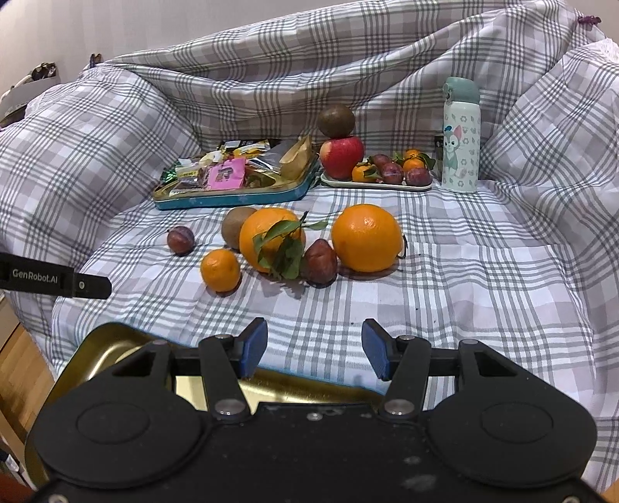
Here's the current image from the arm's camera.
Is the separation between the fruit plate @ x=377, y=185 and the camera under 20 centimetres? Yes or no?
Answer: no
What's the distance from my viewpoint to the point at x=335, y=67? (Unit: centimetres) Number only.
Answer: 46.7
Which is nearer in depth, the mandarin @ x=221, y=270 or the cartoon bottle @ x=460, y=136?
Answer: mandarin
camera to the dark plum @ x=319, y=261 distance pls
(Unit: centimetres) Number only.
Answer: 27.8
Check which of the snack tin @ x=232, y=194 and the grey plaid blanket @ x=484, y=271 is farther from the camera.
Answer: snack tin
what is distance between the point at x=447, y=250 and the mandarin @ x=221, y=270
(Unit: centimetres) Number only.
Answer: 24.7
